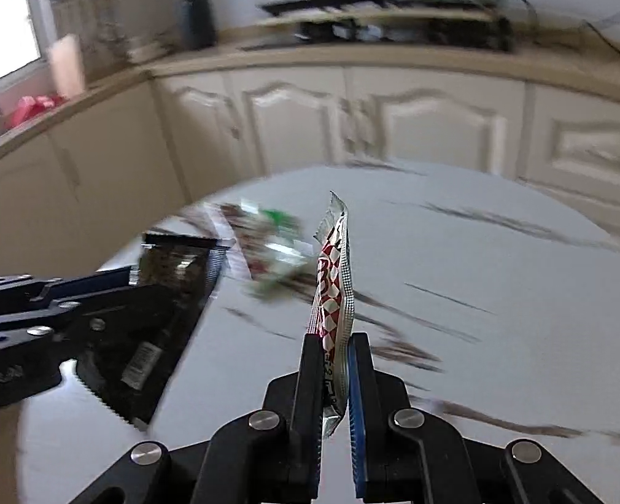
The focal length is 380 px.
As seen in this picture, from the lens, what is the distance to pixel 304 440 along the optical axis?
7.4 cm

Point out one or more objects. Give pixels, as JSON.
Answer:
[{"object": "red-checked wrapper", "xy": [333, 278]}]

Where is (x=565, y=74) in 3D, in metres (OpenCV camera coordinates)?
(0.464, -0.328, 0.525)

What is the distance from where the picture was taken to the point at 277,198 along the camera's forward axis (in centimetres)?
42.7

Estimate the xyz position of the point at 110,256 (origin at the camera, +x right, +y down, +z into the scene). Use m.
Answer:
(-0.728, 0.016, 1.255)

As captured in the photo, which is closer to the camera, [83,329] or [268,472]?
[268,472]

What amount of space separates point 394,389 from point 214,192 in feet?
4.514

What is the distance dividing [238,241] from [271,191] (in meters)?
0.116

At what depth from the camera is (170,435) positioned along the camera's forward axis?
8.46 inches

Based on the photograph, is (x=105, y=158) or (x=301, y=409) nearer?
(x=301, y=409)

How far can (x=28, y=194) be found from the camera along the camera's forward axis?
0.925 m

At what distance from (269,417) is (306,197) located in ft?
1.164

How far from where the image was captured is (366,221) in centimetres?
37.0

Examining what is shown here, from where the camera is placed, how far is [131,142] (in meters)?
1.207

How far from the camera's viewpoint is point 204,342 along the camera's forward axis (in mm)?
275

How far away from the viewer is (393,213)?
37.5cm

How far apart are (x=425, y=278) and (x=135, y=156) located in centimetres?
124.6

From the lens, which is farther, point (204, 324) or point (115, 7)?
point (115, 7)
